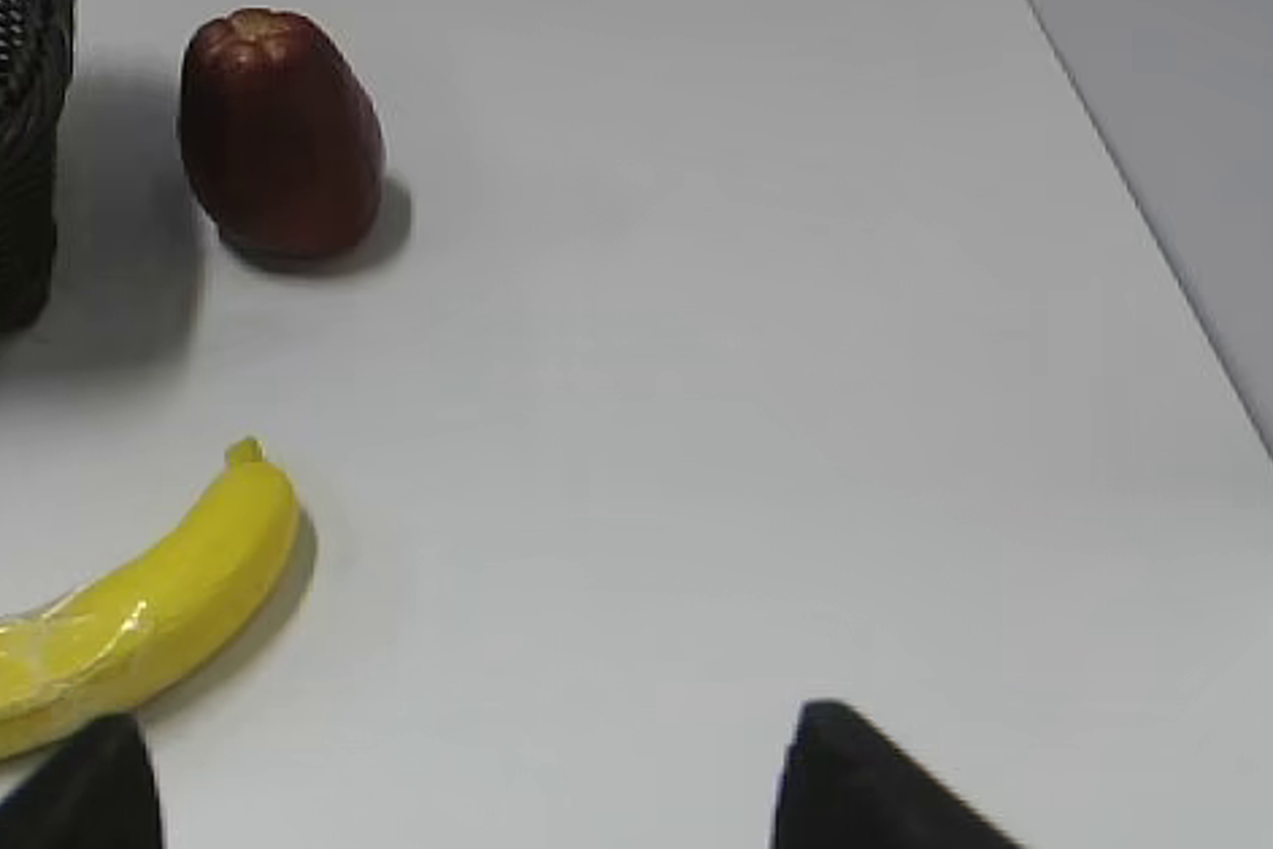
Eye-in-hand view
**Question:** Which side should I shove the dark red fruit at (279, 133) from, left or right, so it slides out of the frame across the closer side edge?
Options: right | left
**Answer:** right

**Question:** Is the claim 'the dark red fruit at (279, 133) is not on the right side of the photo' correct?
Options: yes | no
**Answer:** yes

